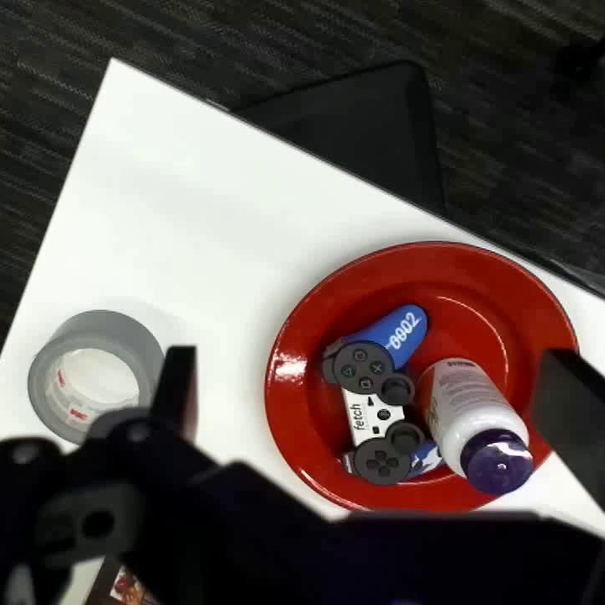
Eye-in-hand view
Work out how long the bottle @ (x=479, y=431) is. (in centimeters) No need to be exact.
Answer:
Looks like 12 cm.
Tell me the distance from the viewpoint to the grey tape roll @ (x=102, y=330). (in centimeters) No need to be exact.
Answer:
Close to 49 cm.
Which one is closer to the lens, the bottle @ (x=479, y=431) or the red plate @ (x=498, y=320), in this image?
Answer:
That would be the bottle.
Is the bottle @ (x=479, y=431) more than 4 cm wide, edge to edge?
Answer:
Yes.
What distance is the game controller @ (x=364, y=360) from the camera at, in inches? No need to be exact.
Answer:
Somewhere near 19 in.
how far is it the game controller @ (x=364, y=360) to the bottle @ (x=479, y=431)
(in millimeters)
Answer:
They're about 98 mm apart.
